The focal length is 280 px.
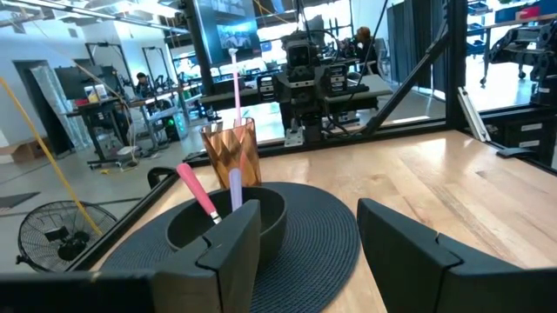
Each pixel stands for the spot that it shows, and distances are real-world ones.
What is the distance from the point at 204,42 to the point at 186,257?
116.2cm

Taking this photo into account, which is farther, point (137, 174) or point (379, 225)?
point (137, 174)

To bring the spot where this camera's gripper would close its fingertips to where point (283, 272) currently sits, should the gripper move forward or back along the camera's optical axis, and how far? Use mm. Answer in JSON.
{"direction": "forward", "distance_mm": 224}

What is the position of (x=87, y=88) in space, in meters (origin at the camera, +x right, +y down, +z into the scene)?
(-2.621, -0.969, 3.785)

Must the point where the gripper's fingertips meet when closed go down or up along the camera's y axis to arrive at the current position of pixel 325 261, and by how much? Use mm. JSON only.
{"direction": "down", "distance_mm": 103}

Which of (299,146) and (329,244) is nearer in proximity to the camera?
(329,244)

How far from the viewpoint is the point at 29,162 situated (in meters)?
5.269

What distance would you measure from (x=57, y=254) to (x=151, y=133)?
3272mm

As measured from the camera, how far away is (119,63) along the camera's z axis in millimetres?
4859

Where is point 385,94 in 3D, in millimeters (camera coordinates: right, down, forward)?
(379, -236, 1014)

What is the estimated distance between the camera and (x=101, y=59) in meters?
4.690

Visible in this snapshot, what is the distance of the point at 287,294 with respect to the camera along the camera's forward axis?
300 mm

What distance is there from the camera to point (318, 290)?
29.7 centimetres

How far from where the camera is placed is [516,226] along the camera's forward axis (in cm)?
33.8

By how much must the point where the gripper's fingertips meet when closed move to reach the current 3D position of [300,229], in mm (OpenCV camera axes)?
(19, 82, 301)

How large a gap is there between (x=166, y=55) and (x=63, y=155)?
261.4cm

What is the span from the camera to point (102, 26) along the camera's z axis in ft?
15.900

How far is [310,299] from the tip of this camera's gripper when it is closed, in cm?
21.8

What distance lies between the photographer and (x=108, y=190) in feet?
10.608

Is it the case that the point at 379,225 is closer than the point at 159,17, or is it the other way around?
the point at 379,225

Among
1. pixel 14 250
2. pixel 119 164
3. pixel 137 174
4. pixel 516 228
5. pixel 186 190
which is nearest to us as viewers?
pixel 516 228

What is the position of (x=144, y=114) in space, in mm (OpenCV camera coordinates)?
(-2167, -723, 4477)

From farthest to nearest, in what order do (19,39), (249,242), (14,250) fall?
(19,39), (14,250), (249,242)

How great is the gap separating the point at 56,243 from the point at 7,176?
461.5cm

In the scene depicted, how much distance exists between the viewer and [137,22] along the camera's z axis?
478.0 cm

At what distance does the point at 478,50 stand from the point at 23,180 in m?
7.315

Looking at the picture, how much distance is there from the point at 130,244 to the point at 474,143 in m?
0.688
